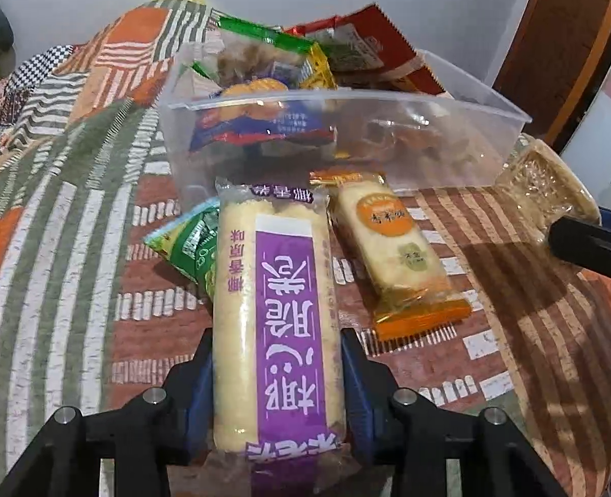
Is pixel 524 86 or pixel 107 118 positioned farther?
pixel 524 86

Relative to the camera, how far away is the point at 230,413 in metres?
0.081

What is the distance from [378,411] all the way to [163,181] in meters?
0.203

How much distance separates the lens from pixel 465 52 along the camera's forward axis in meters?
1.616

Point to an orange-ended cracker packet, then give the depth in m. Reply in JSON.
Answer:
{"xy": [398, 254], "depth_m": 0.137}

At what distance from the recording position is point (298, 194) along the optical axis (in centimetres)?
12.7

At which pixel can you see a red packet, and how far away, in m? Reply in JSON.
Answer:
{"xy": [383, 39], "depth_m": 0.164}

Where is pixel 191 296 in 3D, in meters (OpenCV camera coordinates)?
(-0.058, 0.024, 0.152)

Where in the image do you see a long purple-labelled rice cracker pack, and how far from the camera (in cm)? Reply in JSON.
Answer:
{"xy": [277, 314], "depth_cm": 9.9}

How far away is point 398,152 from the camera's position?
18.3cm

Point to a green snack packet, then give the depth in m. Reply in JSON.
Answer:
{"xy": [190, 244], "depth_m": 0.143}

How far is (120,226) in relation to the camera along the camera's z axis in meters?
0.179

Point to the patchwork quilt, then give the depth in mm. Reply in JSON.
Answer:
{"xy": [40, 244], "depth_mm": 147}

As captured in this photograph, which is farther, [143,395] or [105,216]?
[105,216]

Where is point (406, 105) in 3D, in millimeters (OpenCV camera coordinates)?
(57, -79, 155)

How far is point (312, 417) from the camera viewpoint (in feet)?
0.278

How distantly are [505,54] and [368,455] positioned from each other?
2.499m

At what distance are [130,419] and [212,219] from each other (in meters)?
0.102

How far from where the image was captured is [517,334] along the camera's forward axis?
13.8 cm

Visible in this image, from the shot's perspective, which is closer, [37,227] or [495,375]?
[495,375]

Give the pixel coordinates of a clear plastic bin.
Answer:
[459, 132]

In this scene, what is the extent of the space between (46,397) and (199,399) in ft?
0.359

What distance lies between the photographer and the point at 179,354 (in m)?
0.131
